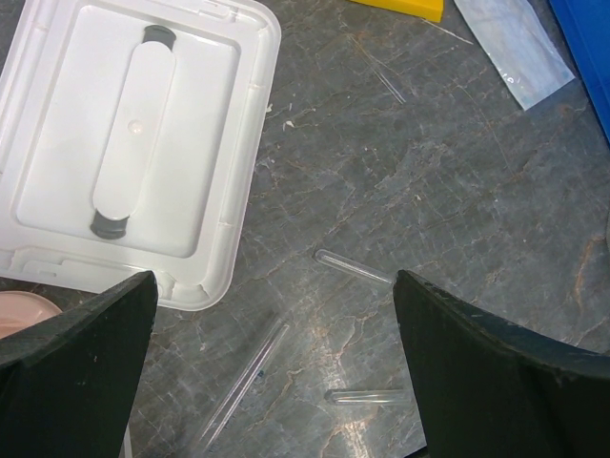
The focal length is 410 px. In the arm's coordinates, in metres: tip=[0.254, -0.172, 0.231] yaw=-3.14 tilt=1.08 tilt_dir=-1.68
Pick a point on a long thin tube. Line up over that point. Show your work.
Long thin tube: at (235, 393)
Going straight down, the gripper lands at: (225, 297)
Error right in the image ≈ 0.010 m
Error up in the image ≈ -0.082 m
Image right, in the arm's axes = (cos(yaw), sin(yaw)) = (cos(-3.14), sin(-3.14)) = (-1.000, -0.002)
Image up, in the arm's axes = (-sin(yaw), cos(yaw)) = (0.002, -1.000)
Move = error right × image right + error up × image up = 0.010 × (-1.000, -0.002) + (-0.082) × (0.002, -1.000) = (-0.010, 0.082) m
Goal = tip + move = (0.254, -0.172) + (-0.010, 0.082) = (0.244, -0.090) m
Length of the move = √((-0.010)² + 0.082²) = 0.083 m
Already lined up (within 0.02 m)? 0.083 ≥ 0.02, so no
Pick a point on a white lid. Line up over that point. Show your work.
White lid: at (123, 129)
Going straight down, the gripper lands at: (225, 297)
Error right in the image ≈ -0.094 m
Error up in the image ≈ 0.145 m
Image right, in the arm's axes = (cos(yaw), sin(yaw)) = (cos(-3.14), sin(-3.14)) = (-1.000, -0.002)
Image up, in the arm's axes = (-sin(yaw), cos(yaw)) = (0.002, -1.000)
Move = error right × image right + error up × image up = -0.094 × (-1.000, -0.002) + 0.145 × (0.002, -1.000) = (0.094, -0.145) m
Goal = tip + move = (0.254, -0.172) + (0.094, -0.145) = (0.348, -0.317) m
Length of the move = √(0.094² + (-0.145)²) = 0.173 m
Already lined up (within 0.02 m)? 0.173 ≥ 0.02, so no
